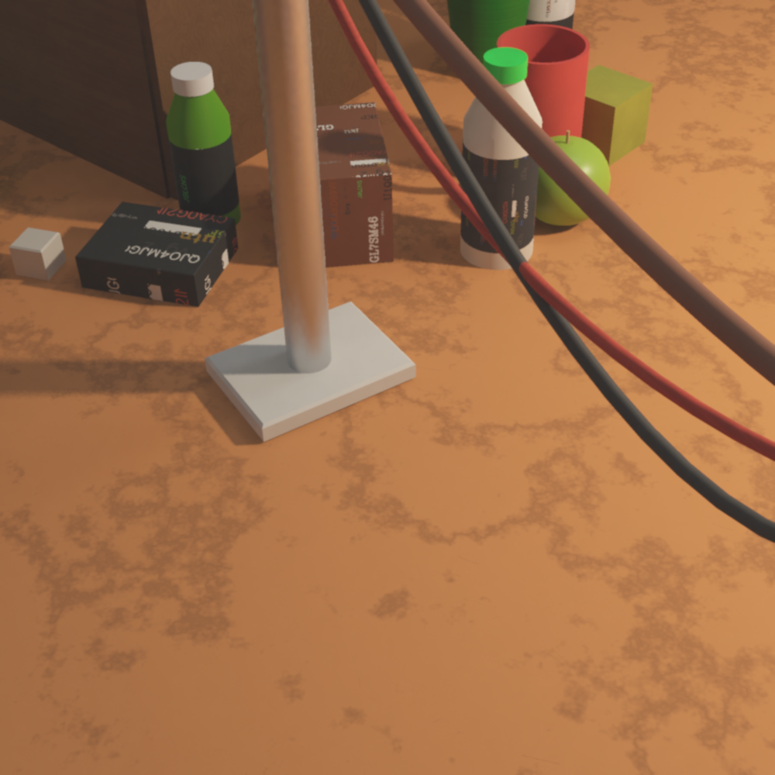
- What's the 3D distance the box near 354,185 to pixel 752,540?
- 37.3 cm
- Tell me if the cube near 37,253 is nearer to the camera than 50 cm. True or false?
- False
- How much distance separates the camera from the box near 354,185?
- 85.6 cm
